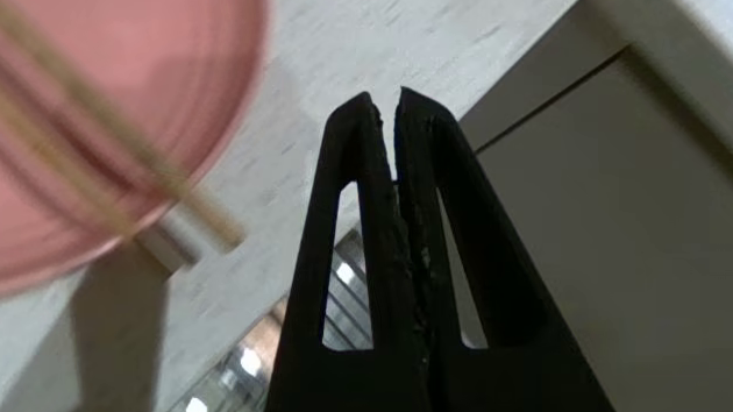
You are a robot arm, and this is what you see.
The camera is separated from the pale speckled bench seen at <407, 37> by 31.1 centimeters.
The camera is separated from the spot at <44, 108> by 23.4 centimeters.
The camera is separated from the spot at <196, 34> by 25.7 centimeters.
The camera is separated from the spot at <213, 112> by 24.5 centimeters.
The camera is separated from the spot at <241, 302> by 25.1 centimeters.
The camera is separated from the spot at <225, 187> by 26.1 centimeters.
